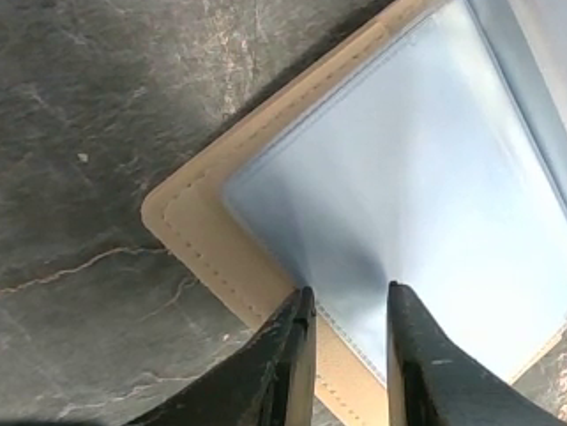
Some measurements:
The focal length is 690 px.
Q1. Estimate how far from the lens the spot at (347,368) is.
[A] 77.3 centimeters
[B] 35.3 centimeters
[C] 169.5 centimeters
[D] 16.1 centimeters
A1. D

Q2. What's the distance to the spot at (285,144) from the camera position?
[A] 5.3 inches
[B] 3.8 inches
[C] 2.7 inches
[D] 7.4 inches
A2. A

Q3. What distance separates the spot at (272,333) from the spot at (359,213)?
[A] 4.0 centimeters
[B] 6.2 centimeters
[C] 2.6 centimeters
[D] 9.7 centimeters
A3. A

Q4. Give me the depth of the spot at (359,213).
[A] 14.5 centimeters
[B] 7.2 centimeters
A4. A

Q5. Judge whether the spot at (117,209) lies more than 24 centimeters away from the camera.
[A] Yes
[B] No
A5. B

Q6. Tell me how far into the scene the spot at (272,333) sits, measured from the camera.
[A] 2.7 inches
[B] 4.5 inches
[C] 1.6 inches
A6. B

